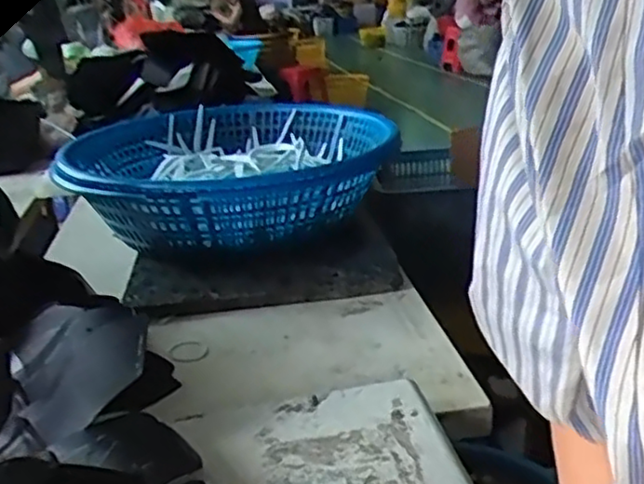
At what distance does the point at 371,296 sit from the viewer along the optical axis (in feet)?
3.000

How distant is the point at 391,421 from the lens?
601mm

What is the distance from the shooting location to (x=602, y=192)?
0.742 feet

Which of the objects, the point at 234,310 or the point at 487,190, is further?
the point at 234,310

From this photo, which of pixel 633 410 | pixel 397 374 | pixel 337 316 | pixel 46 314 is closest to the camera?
pixel 633 410

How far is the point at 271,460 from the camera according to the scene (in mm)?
568

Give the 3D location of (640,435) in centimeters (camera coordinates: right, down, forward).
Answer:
(9.8, 5.9, 21.2)

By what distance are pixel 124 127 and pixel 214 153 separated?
0.591ft

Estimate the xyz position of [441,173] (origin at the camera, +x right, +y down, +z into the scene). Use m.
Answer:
(0.316, -0.181, 1.819)

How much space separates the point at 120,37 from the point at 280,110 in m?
1.532

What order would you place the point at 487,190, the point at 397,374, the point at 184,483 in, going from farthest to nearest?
the point at 397,374 → the point at 184,483 → the point at 487,190

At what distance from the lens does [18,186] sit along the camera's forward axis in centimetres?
155.3

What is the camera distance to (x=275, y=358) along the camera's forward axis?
0.793 metres

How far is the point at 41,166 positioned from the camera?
1.646 meters

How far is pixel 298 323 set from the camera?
2.810 feet

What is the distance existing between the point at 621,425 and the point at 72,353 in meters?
0.483

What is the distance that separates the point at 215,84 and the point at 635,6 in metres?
1.164

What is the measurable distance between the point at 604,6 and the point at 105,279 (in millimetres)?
1174

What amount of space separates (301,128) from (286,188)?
359 millimetres

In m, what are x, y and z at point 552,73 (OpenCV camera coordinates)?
(0.077, -0.056, 0.230)

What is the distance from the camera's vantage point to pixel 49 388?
58.5 cm

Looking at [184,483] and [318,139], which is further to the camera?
[318,139]
